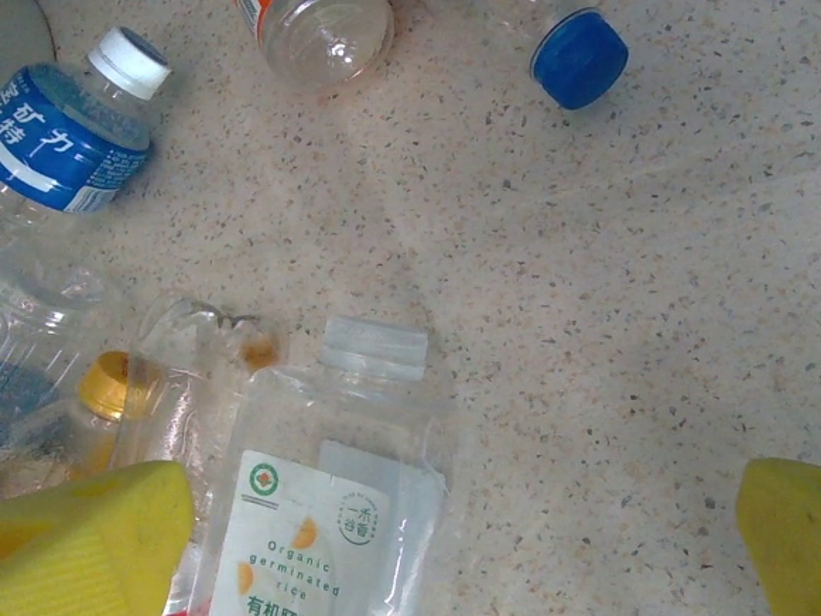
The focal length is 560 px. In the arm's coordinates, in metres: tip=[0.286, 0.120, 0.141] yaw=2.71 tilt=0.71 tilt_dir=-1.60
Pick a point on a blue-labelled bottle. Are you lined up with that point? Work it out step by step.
Blue-labelled bottle: pixel (62, 150)
Spot straight below the gripper: (569, 428)
Offset right in the image ≈ -0.220 m
Offset up in the image ≈ 0.127 m
Image right, in the arm's axes = (cos(yaw), sin(yaw)) = (cos(2.71), sin(2.71)) = (-0.908, 0.418)
Image up, in the arm's axes = (-sin(yaw), cos(yaw)) = (-0.418, -0.908)
Move = offset right × image right + offset up × image up = -0.220 × (-0.908, 0.418) + 0.127 × (-0.418, -0.908) = (0.147, -0.207) m
Target = tip + move = (0.286, 0.120) + (0.147, -0.207) = (0.433, -0.087) m
Distance to move = √(0.147² + (-0.207)²) = 0.254 m
Lined up (within 0.02 m)? 0.254 ≥ 0.02, so no
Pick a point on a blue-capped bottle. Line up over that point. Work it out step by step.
Blue-capped bottle: pixel (544, 9)
Spot straight below the gripper: (569, 428)
Offset right in the image ≈ 0.005 m (as if seen from straight overhead; perspective puts the point's pixel left of the landing spot)
Offset up in the image ≈ 0.148 m
Image right, in the arm's axes = (cos(yaw), sin(yaw)) = (cos(2.71), sin(2.71)) = (-0.908, 0.418)
Image up, in the arm's axes = (-sin(yaw), cos(yaw)) = (-0.418, -0.908)
Move = offset right × image right + offset up × image up = 0.005 × (-0.908, 0.418) + 0.148 × (-0.418, -0.908) = (-0.066, -0.132) m
Target = tip + move = (0.286, 0.120) + (-0.066, -0.132) = (0.220, -0.012) m
Distance to move = √((-0.066)² + (-0.132)²) = 0.148 m
Lined up to begin with (within 0.02 m)? 0.148 ≥ 0.02, so no
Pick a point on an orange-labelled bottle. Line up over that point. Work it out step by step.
Orange-labelled bottle: pixel (304, 9)
Spot straight below the gripper: (569, 428)
Offset right in the image ≈ -0.086 m
Offset up in the image ≈ 0.162 m
Image right, in the arm's axes = (cos(yaw), sin(yaw)) = (cos(2.71), sin(2.71)) = (-0.908, 0.418)
Image up, in the arm's axes = (-sin(yaw), cos(yaw)) = (-0.418, -0.908)
Move = offset right × image right + offset up × image up = -0.086 × (-0.908, 0.418) + 0.162 × (-0.418, -0.908) = (0.010, -0.183) m
Target = tip + move = (0.286, 0.120) + (0.010, -0.183) = (0.296, -0.063) m
Distance to move = √(0.010² + (-0.183)²) = 0.183 m
Lined up to begin with (within 0.02 m)? 0.183 ≥ 0.02, so no
